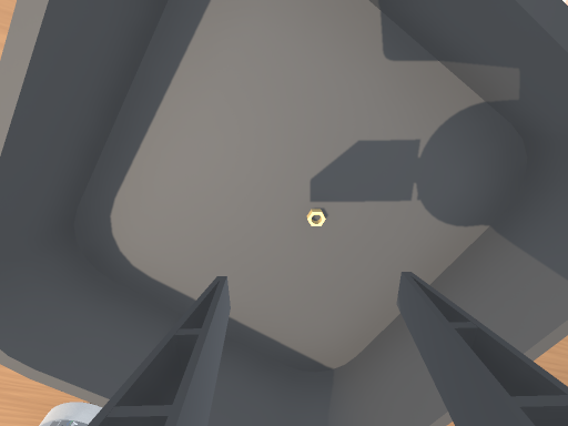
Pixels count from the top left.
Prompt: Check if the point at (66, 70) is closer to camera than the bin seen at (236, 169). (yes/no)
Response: yes

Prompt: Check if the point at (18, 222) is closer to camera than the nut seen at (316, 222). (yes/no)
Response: yes

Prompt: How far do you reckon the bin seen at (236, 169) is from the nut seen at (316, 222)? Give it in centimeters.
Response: 5.8 centimeters

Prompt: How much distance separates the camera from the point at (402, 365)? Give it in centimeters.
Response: 18.8 centimeters

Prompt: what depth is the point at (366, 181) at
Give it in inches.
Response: 6.9 inches

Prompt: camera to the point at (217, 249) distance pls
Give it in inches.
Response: 7.6 inches

